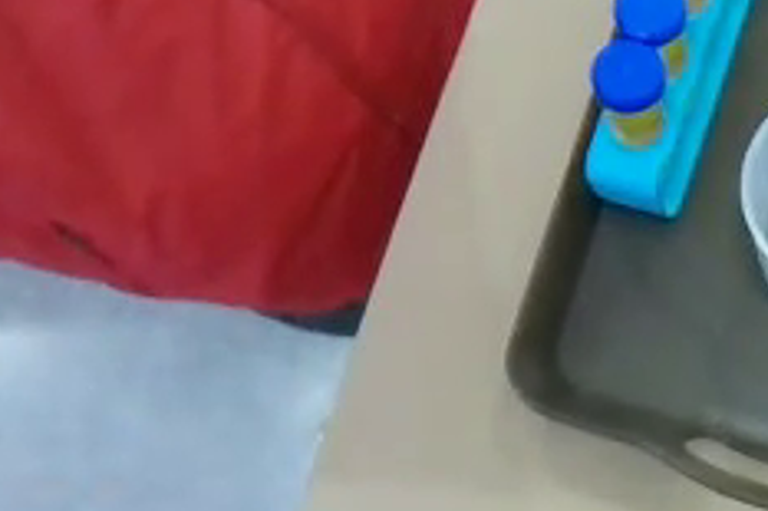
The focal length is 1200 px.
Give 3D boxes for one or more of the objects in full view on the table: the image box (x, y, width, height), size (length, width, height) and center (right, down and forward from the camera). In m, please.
- clear plastic container: [590, 40, 76, 108], [0.034, 0.033, 0.118], [0.130, -0.069, 0.588] m

